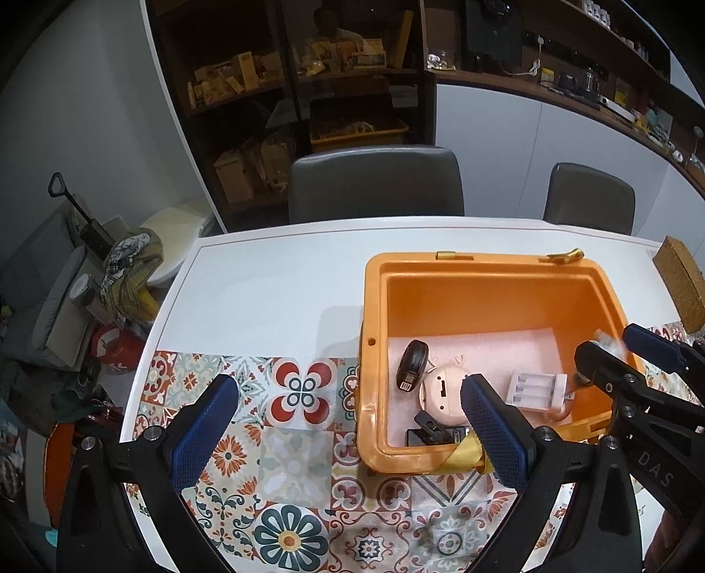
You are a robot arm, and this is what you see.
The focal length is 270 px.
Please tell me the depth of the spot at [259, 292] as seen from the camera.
44.5 cm.
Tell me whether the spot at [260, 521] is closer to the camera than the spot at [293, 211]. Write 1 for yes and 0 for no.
1
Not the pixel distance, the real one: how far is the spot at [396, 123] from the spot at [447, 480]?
107.7 cm.
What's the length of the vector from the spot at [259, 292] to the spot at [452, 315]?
31.0 cm.
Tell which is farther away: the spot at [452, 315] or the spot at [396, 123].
The spot at [396, 123].
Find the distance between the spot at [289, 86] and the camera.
63.5 cm.
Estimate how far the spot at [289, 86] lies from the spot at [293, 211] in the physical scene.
48.6 cm.
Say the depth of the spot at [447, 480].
24.6 cm.
